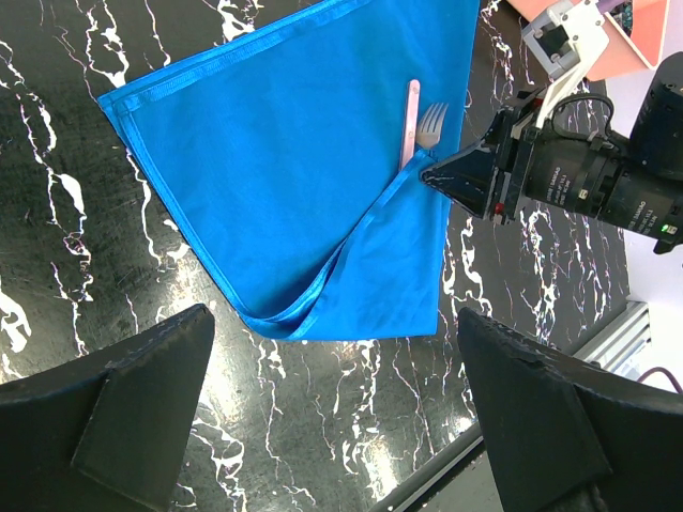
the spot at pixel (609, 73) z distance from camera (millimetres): 600
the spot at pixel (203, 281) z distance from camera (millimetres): 320
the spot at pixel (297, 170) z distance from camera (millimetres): 360
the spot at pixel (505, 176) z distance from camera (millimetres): 331
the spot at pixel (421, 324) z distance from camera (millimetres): 441
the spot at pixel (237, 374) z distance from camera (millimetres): 337
